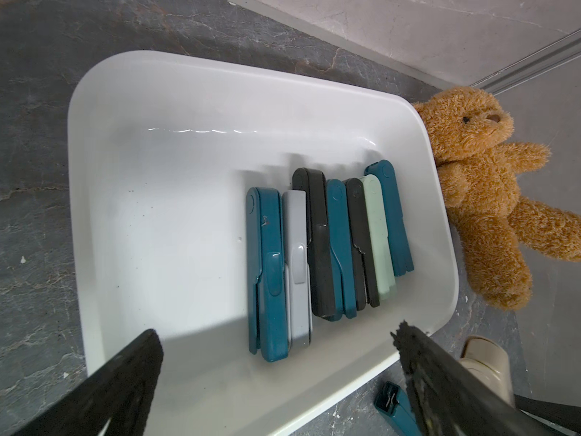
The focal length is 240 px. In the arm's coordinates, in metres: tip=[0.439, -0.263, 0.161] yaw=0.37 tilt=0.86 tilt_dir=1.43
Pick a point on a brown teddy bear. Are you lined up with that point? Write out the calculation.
Brown teddy bear: pixel (496, 218)
Going straight down, the gripper lands at: (204, 307)
Error right in the image ≈ 0.392 m
Error up in the image ≈ 0.099 m
Image right, in the arm's axes = (cos(yaw), sin(yaw)) = (cos(0.37), sin(0.37)) = (0.932, 0.362)
Image up, in the arm's axes = (-sin(yaw), cos(yaw)) = (-0.362, 0.932)
Move = error right × image right + error up × image up = 0.392 × (0.932, 0.362) + 0.099 × (-0.362, 0.932) = (0.330, 0.234) m
Target = tip + move = (0.439, -0.263) + (0.330, 0.234) = (0.769, -0.029) m
Distance to move = √(0.330² + 0.234²) = 0.405 m
Lined up (within 0.02 m)? 0.405 ≥ 0.02, so no
